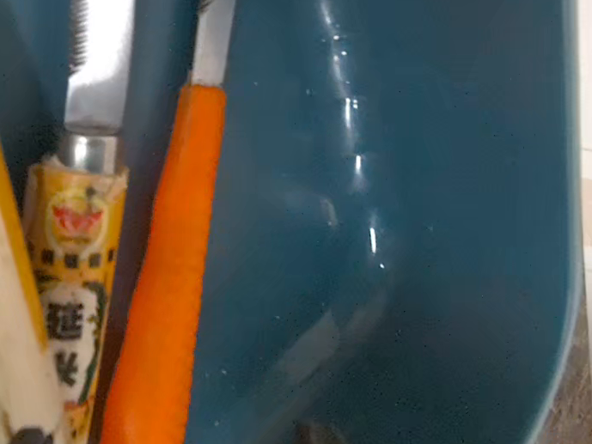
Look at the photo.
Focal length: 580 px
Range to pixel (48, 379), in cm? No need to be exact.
Estimated at 11 cm.
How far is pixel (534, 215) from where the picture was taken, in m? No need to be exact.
0.19 m from the camera.
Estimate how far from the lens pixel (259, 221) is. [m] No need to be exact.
I'd say 0.19 m.
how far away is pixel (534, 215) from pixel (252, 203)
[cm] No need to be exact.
Just about 8 cm.
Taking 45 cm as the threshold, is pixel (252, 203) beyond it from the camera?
no
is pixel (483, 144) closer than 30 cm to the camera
yes
